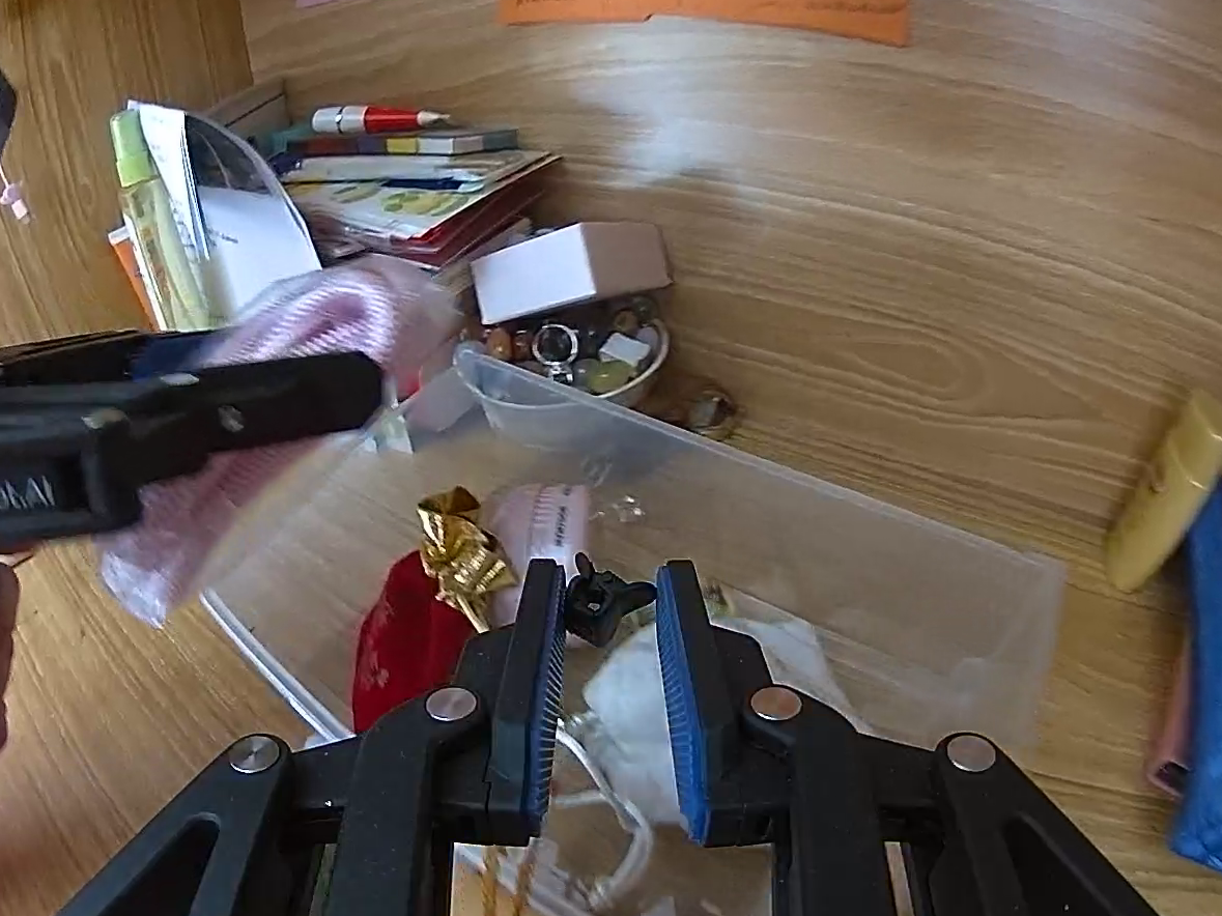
1. With respect to the small black clip at pixel (599, 598), where is the gold bow at pixel (466, 566) in depth from the camera: closer or farther?
farther
2. In comparison to the small black clip at pixel (599, 598), how is the white box at pixel (588, 261) placed relative to the camera: closer or farther?
farther
3. Is the white box at pixel (588, 261) more than 8 centimeters wide?
no
